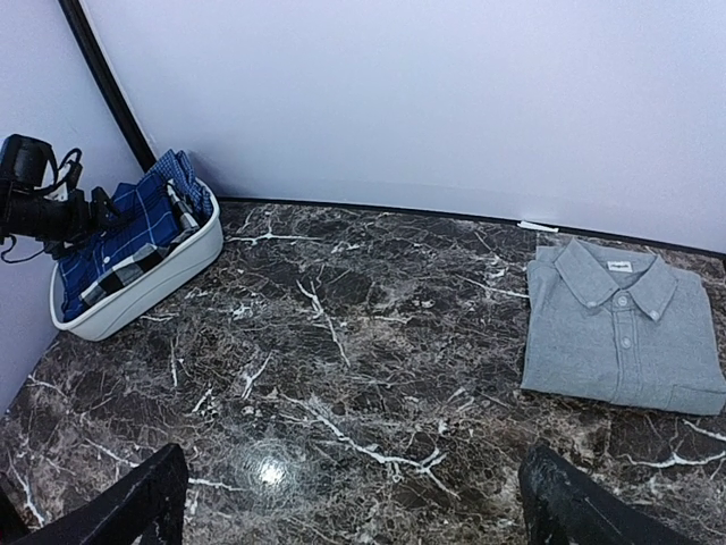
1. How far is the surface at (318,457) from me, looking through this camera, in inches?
Seen from the camera, the surface at (318,457) lies at a depth of 14.8 inches.
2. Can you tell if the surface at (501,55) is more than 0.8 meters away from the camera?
no
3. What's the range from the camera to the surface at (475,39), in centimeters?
From where the picture was taken, the surface at (475,39) is about 40.2 centimeters away.
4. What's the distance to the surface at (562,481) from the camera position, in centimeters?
In this image, the depth of the surface at (562,481) is roughly 7.1 centimeters.
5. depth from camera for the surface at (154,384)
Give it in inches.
From the viewpoint of this photo, the surface at (154,384) is 19.0 inches away.
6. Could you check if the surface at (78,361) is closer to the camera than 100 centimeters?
yes
